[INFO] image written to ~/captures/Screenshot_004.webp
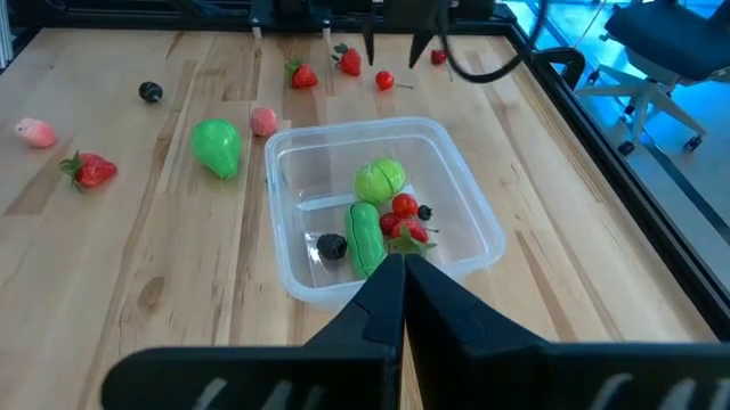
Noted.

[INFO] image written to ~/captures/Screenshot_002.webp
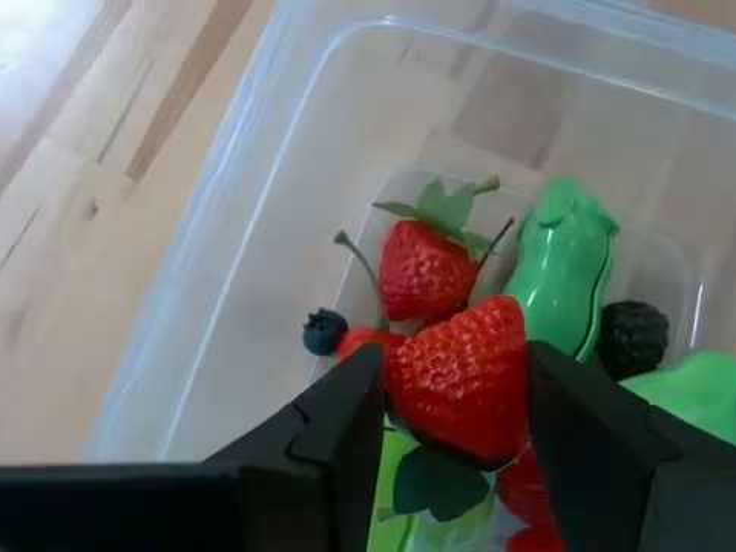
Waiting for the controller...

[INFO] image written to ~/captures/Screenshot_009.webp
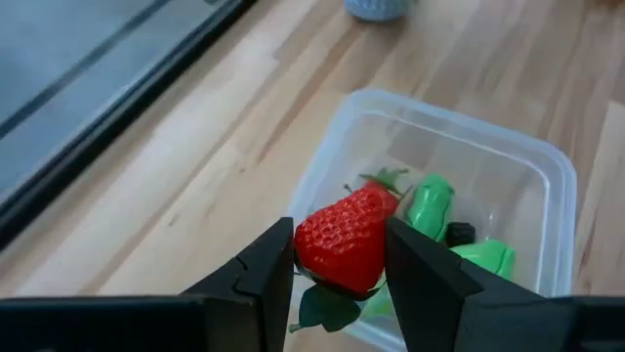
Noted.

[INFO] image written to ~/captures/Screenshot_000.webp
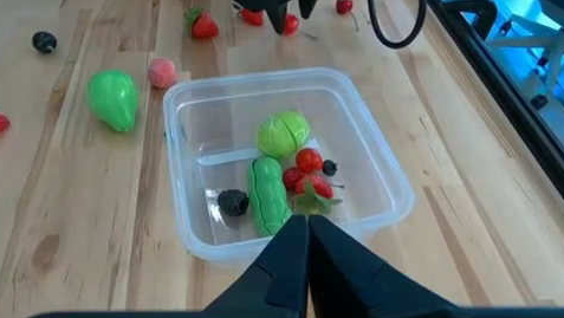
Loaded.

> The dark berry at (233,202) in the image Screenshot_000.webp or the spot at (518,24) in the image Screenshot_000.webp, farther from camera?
The spot at (518,24) in the image Screenshot_000.webp
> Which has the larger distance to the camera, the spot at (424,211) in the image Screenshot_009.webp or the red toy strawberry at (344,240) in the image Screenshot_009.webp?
The spot at (424,211) in the image Screenshot_009.webp
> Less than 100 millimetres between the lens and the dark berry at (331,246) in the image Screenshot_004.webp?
No
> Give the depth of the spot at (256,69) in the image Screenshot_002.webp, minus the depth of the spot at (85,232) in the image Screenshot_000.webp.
-111 millimetres
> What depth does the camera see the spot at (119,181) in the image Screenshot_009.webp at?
About 295 millimetres
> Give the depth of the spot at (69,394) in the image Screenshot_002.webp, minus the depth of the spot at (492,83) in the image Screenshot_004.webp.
-362 millimetres
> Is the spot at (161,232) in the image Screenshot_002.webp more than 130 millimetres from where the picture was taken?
Yes
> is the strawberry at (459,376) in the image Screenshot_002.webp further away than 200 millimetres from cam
No
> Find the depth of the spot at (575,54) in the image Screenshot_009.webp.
About 347 millimetres
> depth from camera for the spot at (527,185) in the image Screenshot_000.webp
About 395 millimetres
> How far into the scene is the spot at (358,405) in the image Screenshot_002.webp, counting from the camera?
About 74 millimetres
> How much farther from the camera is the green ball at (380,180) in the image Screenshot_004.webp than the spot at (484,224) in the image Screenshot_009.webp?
92 millimetres
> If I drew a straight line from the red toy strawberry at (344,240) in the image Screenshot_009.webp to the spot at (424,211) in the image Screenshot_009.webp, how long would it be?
About 164 millimetres
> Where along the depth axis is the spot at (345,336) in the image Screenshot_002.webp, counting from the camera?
About 164 millimetres
